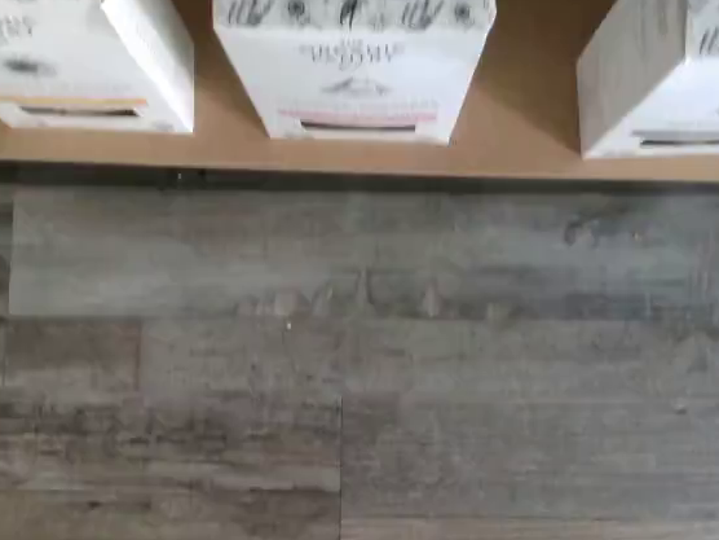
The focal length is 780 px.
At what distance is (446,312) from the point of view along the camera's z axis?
57.7 cm

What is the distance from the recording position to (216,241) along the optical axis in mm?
587

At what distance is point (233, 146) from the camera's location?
0.523 metres

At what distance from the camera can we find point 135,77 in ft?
1.395

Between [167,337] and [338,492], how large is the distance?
169mm

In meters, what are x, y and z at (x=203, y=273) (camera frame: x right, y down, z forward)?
(-0.116, 0.003, 0.584)

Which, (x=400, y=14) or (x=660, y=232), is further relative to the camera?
(x=660, y=232)

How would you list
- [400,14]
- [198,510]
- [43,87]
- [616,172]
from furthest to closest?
1. [198,510]
2. [616,172]
3. [43,87]
4. [400,14]

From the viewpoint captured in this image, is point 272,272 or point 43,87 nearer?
point 43,87

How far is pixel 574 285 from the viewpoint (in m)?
0.579

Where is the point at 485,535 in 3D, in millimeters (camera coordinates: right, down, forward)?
(91, 190, 555)

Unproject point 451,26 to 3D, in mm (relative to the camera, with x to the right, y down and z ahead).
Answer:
(40, -104, 339)

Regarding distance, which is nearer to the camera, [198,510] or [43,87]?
[43,87]

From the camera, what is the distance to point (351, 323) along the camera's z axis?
577 mm

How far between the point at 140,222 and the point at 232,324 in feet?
0.339

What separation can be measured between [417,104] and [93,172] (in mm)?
281

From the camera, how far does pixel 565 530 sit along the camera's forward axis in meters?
0.554

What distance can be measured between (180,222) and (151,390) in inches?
4.97

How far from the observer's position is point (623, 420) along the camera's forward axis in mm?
564

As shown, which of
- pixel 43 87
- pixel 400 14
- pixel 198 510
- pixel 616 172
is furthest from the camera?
pixel 198 510

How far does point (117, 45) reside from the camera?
0.385m

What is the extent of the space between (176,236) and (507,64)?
268 millimetres

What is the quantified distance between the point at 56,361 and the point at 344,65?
13.23 inches
